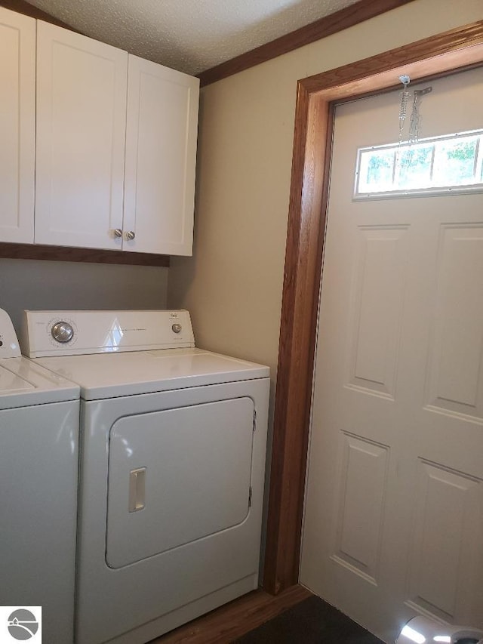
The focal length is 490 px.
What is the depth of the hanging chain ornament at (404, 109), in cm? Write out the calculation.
Edge pixels: (403, 75), (402, 142)
Actual size ≈ 23.7 cm
Apparent size = √((403 - 402)² + (142 - 75)²) = 67 px
Depth = focal length · actual size / apparent size = 490 · 23.7 / 67 = 173.3 cm
